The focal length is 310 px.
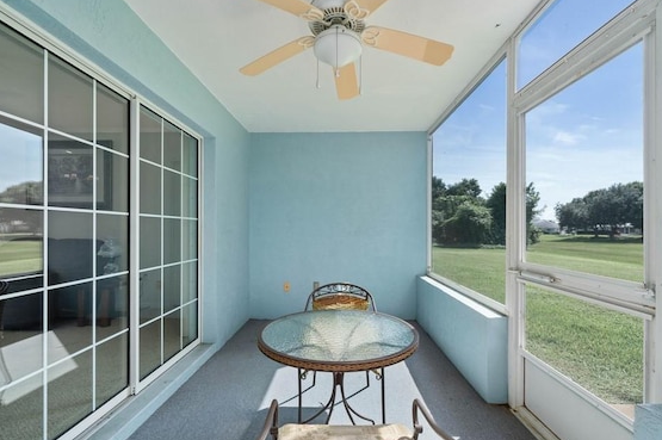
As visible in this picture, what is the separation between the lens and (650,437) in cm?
106

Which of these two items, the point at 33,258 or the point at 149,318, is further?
the point at 149,318

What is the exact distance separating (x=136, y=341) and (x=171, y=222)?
1038mm

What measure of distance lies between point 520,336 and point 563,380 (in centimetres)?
42

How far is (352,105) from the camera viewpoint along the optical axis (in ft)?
11.5

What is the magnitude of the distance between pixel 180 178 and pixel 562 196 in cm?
310

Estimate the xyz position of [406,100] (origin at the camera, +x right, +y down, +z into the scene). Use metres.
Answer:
(0.83, -1.30, 3.34)

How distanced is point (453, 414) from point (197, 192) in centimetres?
310

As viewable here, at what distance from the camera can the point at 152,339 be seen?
8.31 feet

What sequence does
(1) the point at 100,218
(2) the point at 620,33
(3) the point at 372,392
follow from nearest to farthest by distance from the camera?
(2) the point at 620,33 < (1) the point at 100,218 < (3) the point at 372,392

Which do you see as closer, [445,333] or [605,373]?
[605,373]

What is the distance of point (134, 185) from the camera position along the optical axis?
229 cm

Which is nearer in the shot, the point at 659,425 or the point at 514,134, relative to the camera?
the point at 659,425

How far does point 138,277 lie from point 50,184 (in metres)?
0.94

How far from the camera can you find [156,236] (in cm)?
262

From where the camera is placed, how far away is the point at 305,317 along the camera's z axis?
86.0 inches

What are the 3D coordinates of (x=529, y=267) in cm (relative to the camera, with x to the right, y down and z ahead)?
(137, 33, 206)

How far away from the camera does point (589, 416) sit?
61.5 inches

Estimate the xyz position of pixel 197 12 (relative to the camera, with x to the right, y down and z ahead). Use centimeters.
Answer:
(-85, -132, 201)

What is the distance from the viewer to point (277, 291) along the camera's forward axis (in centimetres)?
443

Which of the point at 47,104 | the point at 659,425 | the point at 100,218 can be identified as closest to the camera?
the point at 659,425

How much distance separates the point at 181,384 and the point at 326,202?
9.00ft

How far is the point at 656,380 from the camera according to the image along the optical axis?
1198mm
